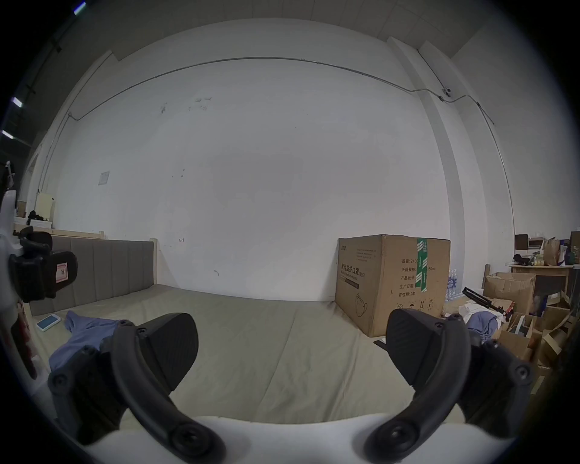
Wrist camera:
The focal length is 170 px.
Q1. Could you estimate how far the surface at (338, 132) is from the camera, in meters?
A1. As far as I can tell, the surface at (338, 132) is 1.37 meters from the camera.

Q2. Estimate, in the real 3D scene, the distance from the surface at (401, 122) to the surface at (198, 106). Answer in meters.
A2. Straight-line distance, the surface at (401, 122) to the surface at (198, 106): 2.24 meters.

Q3. What is the distance between the camera and the surface at (187, 240), in meters?
A3. The distance from the camera to the surface at (187, 240) is 1.23 meters.

Q4. Guess how far the surface at (198, 106) is from the lens. Answer in meters.
A4. Along the camera's viewing axis, the surface at (198, 106) is 1.32 meters out.

Q5. distance camera the surface at (401, 122)
Answer in meters.
A5. Measured from the camera, the surface at (401, 122) is 1.42 meters away.

Q6. Report the depth value at the surface at (277, 83). Answer in meters.
A6. Relative to the camera, the surface at (277, 83) sits at a depth of 1.39 meters.

Q7. Given 0.71 meters, is the surface at (336, 168) nearer the camera than that? Return a boolean.
A7. False

